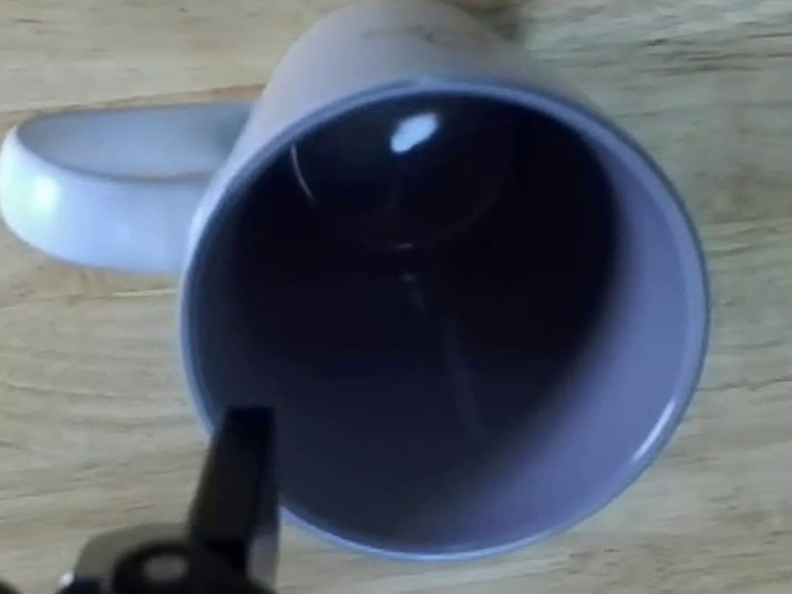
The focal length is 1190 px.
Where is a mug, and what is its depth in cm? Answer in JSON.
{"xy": [419, 234], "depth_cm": 31.0}
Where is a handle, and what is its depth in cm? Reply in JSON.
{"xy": [103, 169], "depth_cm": 20.7}
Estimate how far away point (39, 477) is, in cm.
34.2
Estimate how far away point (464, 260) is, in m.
0.30
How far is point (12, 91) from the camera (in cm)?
29.8
